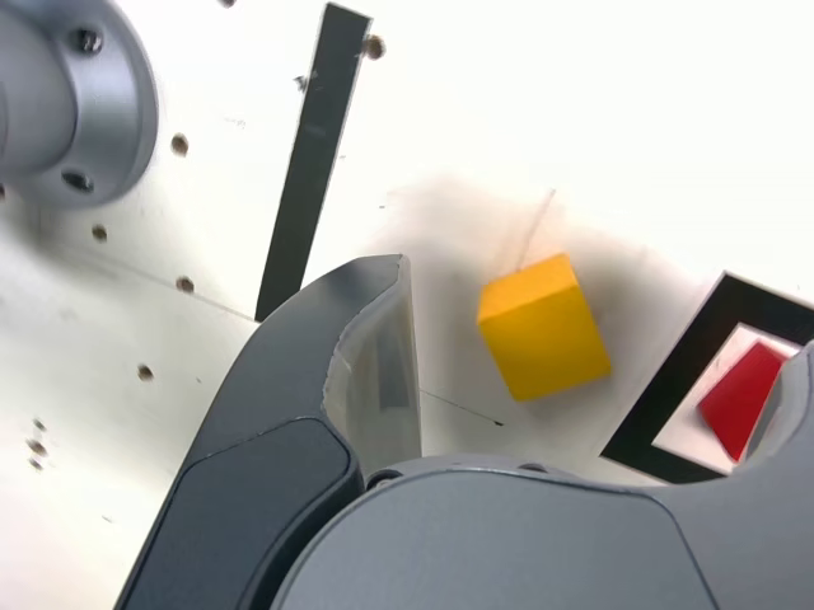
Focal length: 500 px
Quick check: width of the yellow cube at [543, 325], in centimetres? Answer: About 3.9 cm, judging by the image.
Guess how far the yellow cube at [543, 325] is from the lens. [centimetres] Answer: The depth is 18.5 cm.
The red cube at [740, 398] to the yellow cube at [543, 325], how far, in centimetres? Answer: Looks like 11.0 cm.
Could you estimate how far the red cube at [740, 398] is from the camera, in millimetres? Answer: Close to 220 mm.
